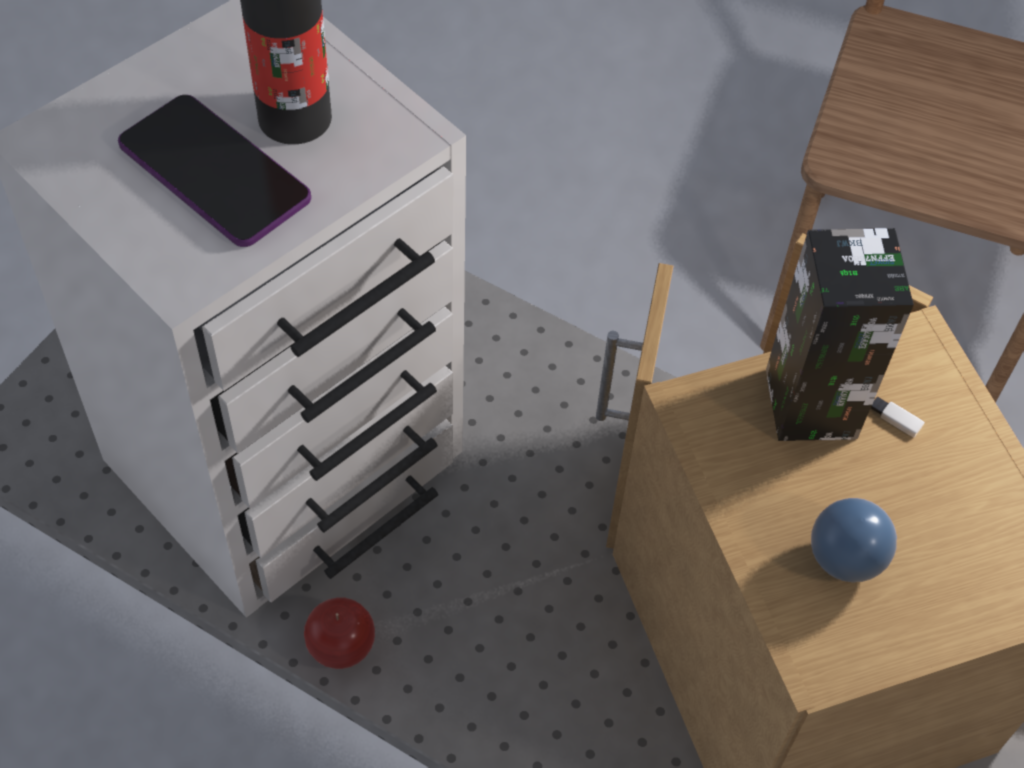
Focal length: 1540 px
The distance between the camera and the USB stick @ (897, 416) comes out to 1.3 meters.
From the camera's viewpoint, the closer of the surface at (694, 700) and the box @ (837, 333) is the box @ (837, 333).
Going straight from the phone @ (215, 170) to the USB stick @ (897, 416) covers 0.6 meters.
The camera is separated from the ball @ (853, 540) by 1.2 meters.
